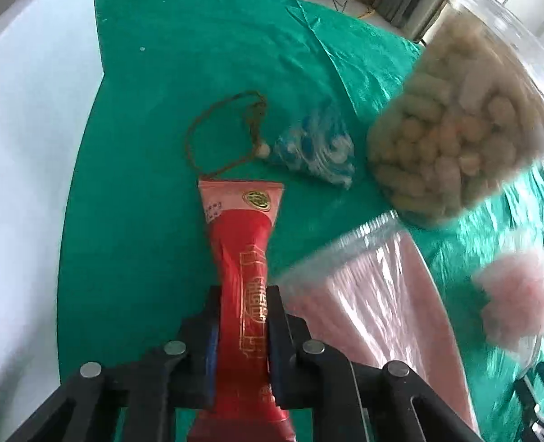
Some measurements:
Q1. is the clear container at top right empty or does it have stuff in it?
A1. It has a lot of small, roundish tan pieces in it.

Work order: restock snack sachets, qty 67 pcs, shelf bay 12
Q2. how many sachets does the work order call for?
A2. 67 pcs

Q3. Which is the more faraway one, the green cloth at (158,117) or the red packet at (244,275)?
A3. the green cloth

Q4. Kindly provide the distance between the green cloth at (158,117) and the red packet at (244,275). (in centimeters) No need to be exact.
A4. about 13cm

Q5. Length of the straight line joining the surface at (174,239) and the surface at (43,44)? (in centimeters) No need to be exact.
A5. about 13cm

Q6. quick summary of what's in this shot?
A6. A black gripper is at a narrow red packet on a green surface, with a pinkish clear packet, a small blue item with a brown cord loop, and a clear container of tan pieces nearby.

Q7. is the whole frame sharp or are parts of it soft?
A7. It's a bit soft overall, with some blur on the items.

